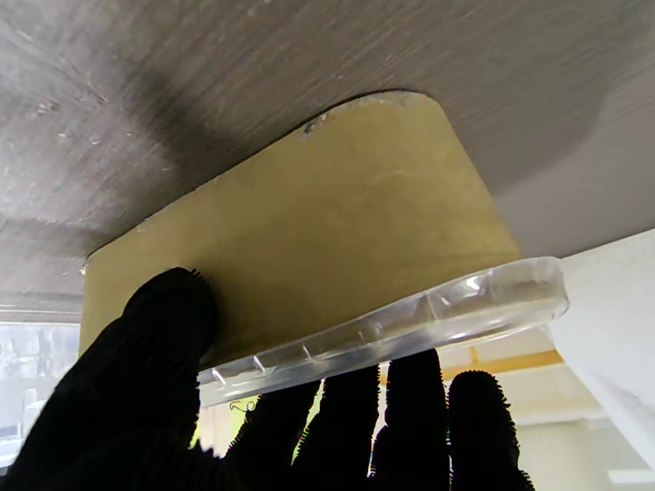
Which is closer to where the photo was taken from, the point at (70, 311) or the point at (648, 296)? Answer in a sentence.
The closer one is the point at (70, 311).
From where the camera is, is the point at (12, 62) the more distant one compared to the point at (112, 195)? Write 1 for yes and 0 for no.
0
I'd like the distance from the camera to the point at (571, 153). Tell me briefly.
Roughly 15.0 centimetres.
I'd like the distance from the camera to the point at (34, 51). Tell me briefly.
About 6.3 centimetres.
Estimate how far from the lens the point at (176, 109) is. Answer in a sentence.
The point at (176, 109) sits about 8.4 centimetres away.
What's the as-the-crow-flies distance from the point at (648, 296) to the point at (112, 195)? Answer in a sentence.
My estimate is 34.3 centimetres.
